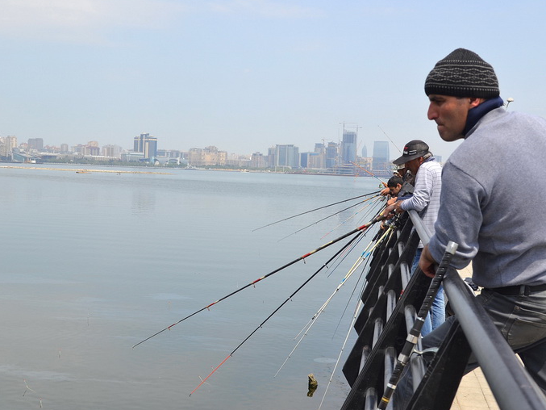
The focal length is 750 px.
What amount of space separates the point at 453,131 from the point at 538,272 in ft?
1.86

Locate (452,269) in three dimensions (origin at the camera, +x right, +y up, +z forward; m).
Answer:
(0.54, -0.19, 2.24)

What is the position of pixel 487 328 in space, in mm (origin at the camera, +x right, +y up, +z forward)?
(457, -262, 1588)

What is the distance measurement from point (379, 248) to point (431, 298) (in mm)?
5154

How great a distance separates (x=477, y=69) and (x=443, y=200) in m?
0.50

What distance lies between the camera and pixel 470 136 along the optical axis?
7.73 ft

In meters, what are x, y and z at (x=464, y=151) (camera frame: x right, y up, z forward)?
(0.59, 0.16, 2.28)

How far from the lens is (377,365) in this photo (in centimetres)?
323

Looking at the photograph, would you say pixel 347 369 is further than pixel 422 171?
No

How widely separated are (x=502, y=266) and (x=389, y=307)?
1765mm

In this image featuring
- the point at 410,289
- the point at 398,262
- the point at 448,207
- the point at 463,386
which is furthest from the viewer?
the point at 463,386

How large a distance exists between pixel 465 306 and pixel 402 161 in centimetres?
396

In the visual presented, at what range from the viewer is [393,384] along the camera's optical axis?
7.61 ft

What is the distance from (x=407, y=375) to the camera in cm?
256

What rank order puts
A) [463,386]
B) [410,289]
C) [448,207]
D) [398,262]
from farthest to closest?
[463,386] → [398,262] → [410,289] → [448,207]

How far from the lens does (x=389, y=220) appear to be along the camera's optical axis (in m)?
6.43

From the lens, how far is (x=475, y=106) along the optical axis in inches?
98.7

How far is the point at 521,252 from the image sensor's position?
7.58ft

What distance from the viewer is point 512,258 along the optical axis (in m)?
2.33

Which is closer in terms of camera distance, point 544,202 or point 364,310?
point 544,202

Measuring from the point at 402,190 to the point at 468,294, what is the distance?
4128 millimetres

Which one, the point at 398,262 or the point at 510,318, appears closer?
the point at 510,318

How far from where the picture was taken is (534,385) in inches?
50.6
